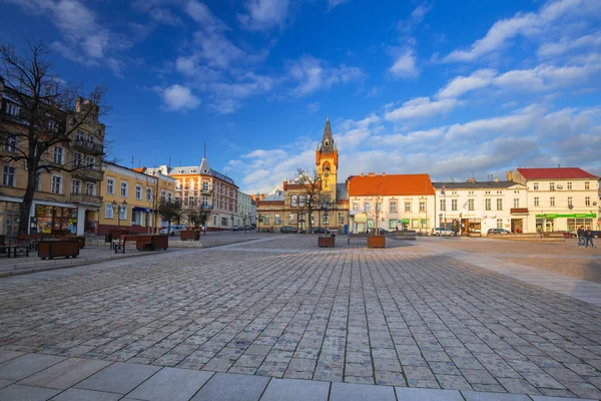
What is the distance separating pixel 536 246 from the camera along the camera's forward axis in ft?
86.8

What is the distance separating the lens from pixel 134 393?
2910mm

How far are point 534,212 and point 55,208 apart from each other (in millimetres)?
68090

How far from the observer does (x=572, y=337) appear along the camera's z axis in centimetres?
452

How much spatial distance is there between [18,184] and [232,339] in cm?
3320

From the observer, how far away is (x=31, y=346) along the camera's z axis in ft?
13.2

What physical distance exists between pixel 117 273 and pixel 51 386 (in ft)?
25.4

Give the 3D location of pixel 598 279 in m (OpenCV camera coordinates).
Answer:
(8.57, 2.26, 9.59)

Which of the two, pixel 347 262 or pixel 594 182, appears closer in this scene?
pixel 347 262

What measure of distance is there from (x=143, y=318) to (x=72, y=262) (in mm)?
8562

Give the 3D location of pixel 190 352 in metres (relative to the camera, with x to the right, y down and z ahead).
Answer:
(-1.27, 1.76, 3.88)

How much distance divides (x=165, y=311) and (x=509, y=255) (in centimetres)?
1768

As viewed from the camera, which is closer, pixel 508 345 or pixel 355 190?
pixel 508 345

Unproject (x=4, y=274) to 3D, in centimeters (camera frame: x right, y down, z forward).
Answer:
(-806, 201, 909)

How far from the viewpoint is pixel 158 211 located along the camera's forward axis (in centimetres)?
4209

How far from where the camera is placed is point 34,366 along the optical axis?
3443 millimetres

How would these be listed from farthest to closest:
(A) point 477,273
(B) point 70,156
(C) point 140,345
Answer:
(B) point 70,156 > (A) point 477,273 > (C) point 140,345

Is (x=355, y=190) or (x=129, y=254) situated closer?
(x=129, y=254)

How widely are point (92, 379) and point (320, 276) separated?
7.18 meters

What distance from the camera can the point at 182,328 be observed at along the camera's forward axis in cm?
477

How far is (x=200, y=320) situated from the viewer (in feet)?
17.0

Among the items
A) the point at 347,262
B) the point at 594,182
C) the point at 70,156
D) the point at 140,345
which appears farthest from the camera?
the point at 594,182

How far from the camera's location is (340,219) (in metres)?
66.4
